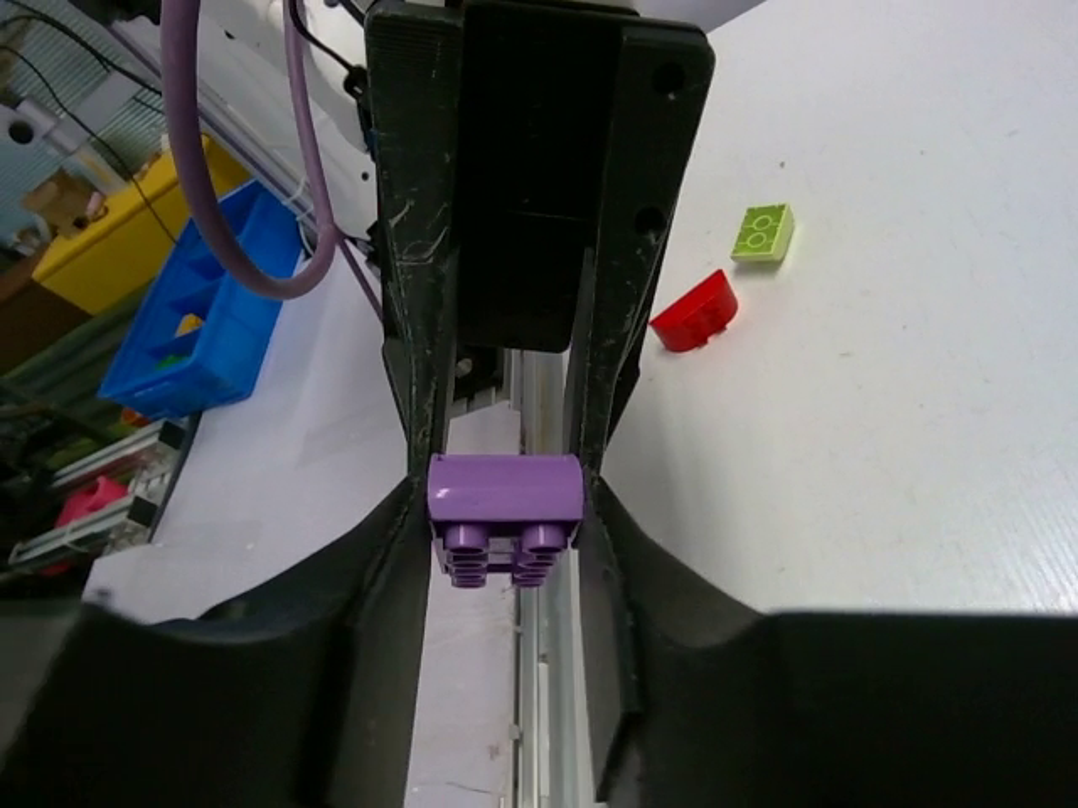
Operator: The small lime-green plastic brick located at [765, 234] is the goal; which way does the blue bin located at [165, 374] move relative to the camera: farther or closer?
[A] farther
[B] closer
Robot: [B]
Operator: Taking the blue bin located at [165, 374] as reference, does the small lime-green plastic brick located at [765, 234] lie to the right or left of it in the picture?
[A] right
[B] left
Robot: [A]
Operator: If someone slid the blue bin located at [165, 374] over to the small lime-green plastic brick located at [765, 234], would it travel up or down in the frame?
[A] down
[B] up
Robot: [B]
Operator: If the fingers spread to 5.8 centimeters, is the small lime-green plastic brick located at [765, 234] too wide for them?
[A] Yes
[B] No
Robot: [B]
